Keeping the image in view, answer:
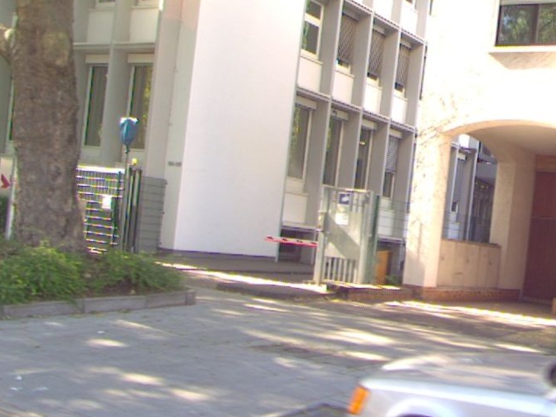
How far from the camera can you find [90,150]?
25980 millimetres

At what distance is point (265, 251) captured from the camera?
85.6ft

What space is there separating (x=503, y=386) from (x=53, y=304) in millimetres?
7868

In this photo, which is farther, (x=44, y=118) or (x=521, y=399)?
(x=44, y=118)

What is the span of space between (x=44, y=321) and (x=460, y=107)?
34.5 feet

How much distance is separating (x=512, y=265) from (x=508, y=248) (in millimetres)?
535

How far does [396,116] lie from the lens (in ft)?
105

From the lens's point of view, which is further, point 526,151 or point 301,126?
point 301,126

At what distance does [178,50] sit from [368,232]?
8986 millimetres

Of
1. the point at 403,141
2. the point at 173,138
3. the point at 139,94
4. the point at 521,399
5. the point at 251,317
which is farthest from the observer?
the point at 403,141

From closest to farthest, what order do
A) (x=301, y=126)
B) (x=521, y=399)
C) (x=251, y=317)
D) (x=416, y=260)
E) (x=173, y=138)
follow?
(x=521, y=399) < (x=251, y=317) < (x=416, y=260) < (x=173, y=138) < (x=301, y=126)

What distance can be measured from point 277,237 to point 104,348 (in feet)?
56.8

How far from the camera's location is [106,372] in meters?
8.07

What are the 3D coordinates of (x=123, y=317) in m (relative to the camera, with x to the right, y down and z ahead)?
(-1.97, 1.41, 11.36)

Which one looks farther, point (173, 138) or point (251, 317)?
point (173, 138)

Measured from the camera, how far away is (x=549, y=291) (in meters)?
21.8

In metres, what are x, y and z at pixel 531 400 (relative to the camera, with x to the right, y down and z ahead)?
(1.30, 0.96, 3.99)

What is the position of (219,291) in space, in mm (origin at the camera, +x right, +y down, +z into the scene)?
(-1060, 1542, 16147)

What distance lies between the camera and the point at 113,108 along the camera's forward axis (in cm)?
2478

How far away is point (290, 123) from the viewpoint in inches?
1049

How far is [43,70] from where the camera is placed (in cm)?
1202

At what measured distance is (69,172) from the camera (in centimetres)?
1233

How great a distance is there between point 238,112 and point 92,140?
4717 mm
